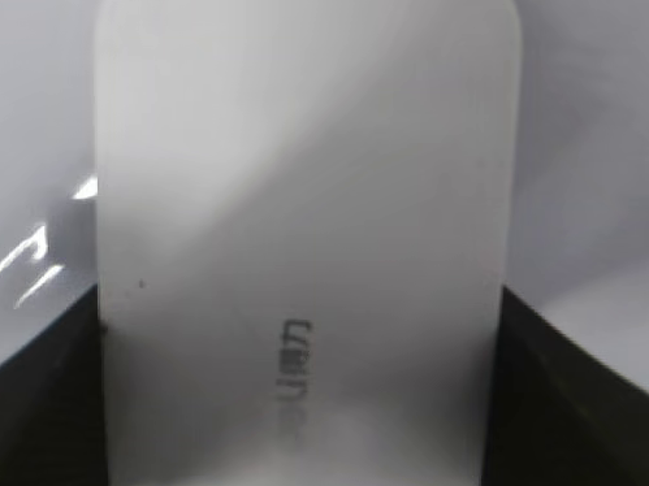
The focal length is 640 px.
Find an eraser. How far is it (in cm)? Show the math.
Location: (303, 192)
Edges: (96, 224), (507, 224)
Size in the image = 507 - 96 = 411 px
Physical size ~ 5.9 cm
Distance = focal length * physical size / size in the image = 640 * 5.9 / 411 = 9.2 cm
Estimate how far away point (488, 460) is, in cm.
10.1
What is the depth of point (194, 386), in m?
0.096
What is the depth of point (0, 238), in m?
0.139
